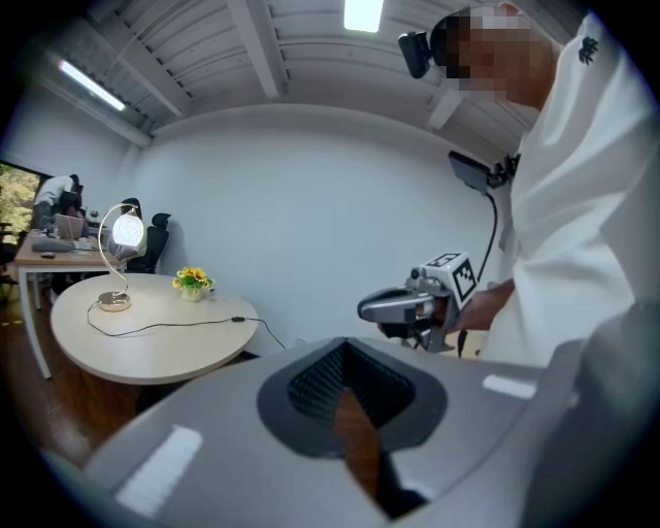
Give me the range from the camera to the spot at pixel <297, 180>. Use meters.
1.146 meters
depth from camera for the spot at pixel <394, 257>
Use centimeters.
110.5 centimeters
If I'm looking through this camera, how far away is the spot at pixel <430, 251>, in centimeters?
107.7 centimeters
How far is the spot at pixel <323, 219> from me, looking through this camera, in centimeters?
114.0 centimeters
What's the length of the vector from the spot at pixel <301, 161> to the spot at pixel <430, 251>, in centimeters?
125.3 centimeters
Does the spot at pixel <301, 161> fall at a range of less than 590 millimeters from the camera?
no
